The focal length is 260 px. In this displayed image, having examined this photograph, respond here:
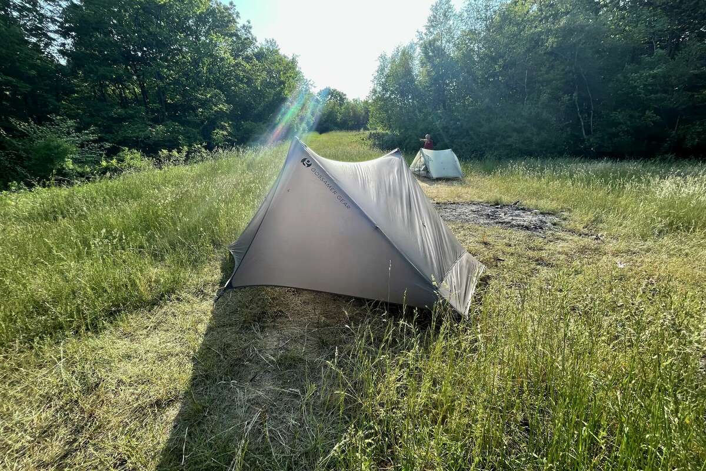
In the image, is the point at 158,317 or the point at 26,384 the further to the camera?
the point at 158,317

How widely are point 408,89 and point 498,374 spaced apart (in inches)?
754

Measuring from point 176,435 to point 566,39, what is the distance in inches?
653

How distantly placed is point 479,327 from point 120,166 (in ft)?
30.3

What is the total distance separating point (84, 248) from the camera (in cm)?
288

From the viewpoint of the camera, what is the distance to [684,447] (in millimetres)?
1002

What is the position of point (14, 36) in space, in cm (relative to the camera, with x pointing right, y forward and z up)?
(-1374, 1045, 806)

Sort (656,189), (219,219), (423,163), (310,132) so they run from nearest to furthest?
(219,219), (656,189), (423,163), (310,132)

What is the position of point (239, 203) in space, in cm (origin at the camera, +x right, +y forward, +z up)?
(-201, 456, 57)

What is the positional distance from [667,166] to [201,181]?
1283cm

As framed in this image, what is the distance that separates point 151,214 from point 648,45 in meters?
17.9

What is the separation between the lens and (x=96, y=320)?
2.21m

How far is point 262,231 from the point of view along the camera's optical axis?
2.33m

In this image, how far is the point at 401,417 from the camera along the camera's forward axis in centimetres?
145

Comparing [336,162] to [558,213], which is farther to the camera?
[558,213]

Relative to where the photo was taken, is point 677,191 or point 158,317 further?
point 677,191

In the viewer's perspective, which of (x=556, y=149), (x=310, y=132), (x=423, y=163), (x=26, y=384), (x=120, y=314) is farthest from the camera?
(x=310, y=132)

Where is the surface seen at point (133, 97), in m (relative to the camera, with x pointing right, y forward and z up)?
(-12.93, 15.14, 8.12)

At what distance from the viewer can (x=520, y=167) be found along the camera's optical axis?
8719 millimetres

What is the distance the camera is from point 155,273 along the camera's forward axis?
275 cm

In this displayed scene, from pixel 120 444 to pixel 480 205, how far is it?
6332 mm

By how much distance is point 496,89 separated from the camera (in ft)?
45.2

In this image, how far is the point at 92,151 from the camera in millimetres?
9680
